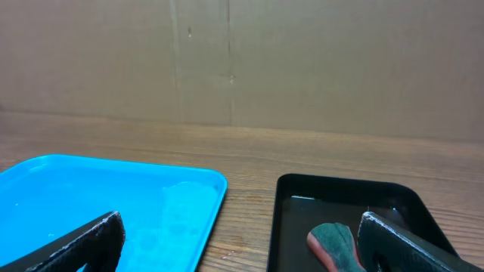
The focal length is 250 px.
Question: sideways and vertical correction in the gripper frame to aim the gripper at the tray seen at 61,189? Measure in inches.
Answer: left by 12.0 in, down by 7.3 in

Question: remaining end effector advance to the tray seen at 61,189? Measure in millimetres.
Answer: 265 mm

